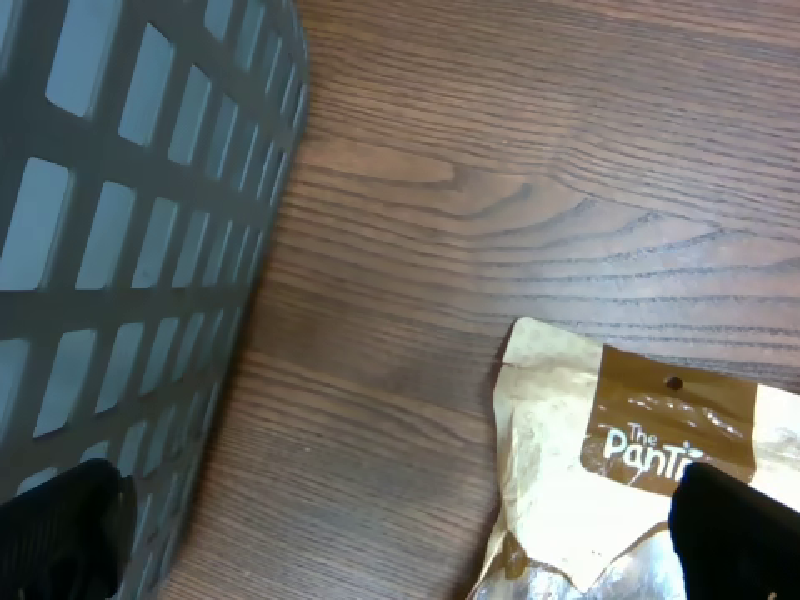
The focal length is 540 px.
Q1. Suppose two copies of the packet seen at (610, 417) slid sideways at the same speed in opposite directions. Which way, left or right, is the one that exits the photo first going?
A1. right

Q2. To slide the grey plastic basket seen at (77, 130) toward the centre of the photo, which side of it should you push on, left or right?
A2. left

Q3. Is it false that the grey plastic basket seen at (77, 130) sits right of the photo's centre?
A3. yes

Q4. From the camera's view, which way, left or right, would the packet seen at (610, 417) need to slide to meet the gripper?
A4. left

